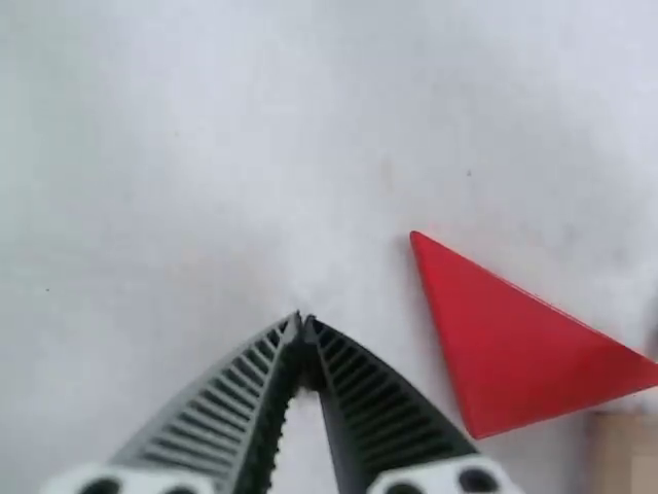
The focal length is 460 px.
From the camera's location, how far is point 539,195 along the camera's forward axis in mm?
154

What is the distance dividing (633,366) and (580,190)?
2.25 inches

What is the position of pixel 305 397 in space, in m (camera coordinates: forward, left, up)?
(0.145, 0.007, -0.047)

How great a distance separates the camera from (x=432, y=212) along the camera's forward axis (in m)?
0.15

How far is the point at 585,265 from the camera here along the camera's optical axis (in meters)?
0.15

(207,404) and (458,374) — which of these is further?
(458,374)

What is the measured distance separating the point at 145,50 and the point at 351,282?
10.3 centimetres

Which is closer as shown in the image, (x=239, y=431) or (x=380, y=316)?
(x=239, y=431)

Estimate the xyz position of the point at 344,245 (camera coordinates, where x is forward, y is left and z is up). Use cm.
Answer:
(15.2, -0.5, 0.1)

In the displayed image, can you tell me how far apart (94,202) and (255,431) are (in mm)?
101

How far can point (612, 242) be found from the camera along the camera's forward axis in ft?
0.50

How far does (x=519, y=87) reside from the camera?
6.15 inches

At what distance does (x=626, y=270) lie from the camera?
0.498 feet

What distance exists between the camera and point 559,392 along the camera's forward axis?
141 mm

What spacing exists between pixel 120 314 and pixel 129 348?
0.037 ft

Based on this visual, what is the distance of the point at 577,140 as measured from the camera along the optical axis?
0.15 metres
